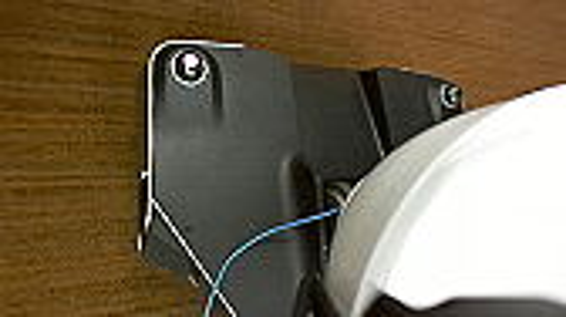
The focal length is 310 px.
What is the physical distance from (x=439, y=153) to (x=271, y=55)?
1.468 ft

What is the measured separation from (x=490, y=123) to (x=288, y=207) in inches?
13.39

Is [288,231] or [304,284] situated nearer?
[304,284]

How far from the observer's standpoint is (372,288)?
0.116 meters

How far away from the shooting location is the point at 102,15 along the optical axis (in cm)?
56.1

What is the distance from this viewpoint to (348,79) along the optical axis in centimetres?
64.1

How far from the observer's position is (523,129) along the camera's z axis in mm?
135

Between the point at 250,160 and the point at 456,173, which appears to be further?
the point at 250,160

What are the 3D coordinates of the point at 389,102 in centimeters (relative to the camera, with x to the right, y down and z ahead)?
(20.8, -10.9, 60.0)

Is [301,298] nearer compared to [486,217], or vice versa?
[301,298]

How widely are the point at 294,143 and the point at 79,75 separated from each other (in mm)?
400

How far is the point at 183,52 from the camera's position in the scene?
1.506ft

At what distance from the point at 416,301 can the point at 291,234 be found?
11.78 inches

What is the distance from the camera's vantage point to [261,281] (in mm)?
403

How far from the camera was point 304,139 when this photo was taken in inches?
21.19

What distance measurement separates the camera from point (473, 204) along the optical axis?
0.455ft

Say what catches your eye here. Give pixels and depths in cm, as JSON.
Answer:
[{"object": "white bowl", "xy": [473, 210], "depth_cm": 13.9}]

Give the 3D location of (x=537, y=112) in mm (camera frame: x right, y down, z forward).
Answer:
(107, -19, 128)
